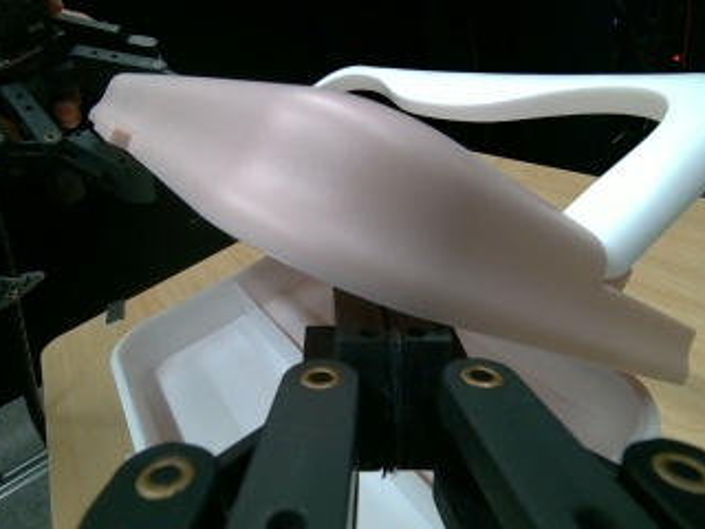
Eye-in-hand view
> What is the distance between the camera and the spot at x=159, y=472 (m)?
0.053 meters
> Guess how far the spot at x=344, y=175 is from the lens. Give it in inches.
2.8 inches
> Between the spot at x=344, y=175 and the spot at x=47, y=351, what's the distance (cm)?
57.4 centimeters
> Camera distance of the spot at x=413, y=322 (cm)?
8.4 centimeters
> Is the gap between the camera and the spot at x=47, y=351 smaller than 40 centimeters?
no
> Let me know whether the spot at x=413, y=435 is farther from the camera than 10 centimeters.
no
